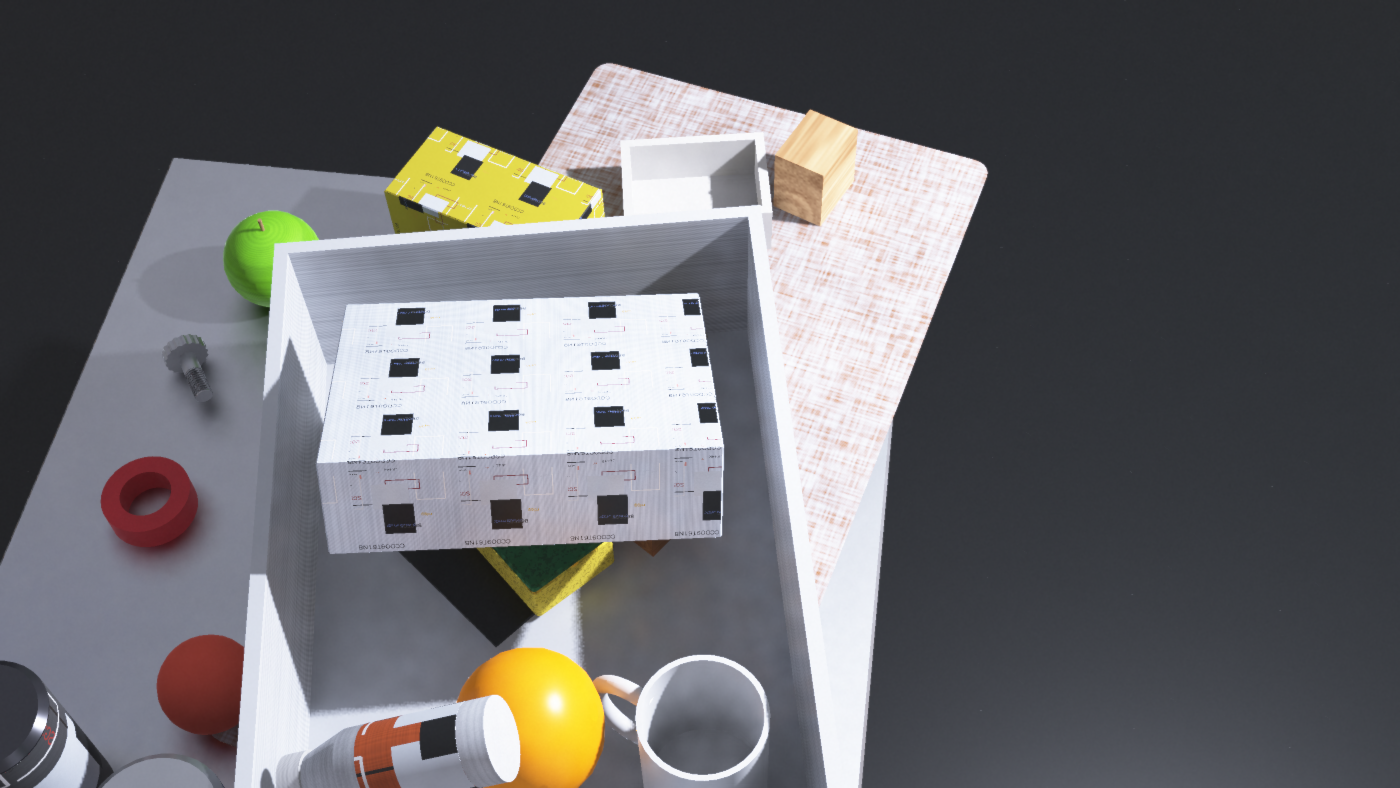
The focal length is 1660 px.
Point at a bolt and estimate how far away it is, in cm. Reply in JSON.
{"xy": [189, 363], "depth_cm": 109.1}
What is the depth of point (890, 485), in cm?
187.5
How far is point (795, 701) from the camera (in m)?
0.965
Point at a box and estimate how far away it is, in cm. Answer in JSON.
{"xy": [520, 424], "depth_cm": 87.5}
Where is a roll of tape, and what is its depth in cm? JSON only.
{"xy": [139, 482], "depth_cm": 105.0}
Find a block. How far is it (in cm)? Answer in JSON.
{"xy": [815, 167], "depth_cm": 113.4}
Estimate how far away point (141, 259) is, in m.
1.168
